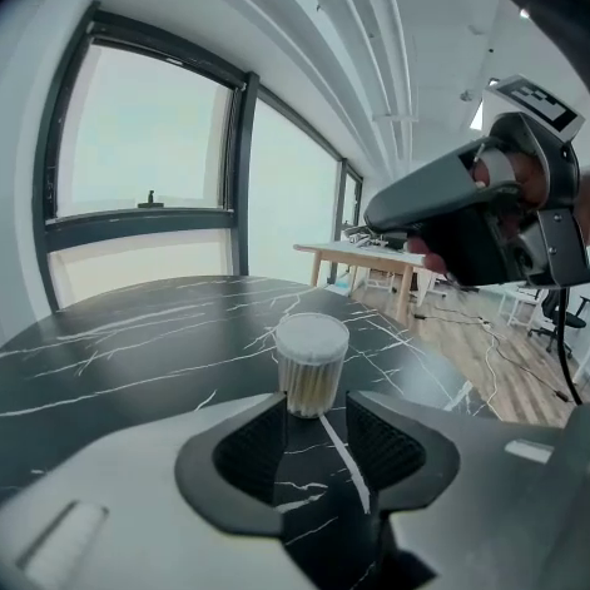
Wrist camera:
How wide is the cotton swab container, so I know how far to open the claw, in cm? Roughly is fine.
Approx. 5 cm
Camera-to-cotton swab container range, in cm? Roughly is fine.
Approx. 13 cm
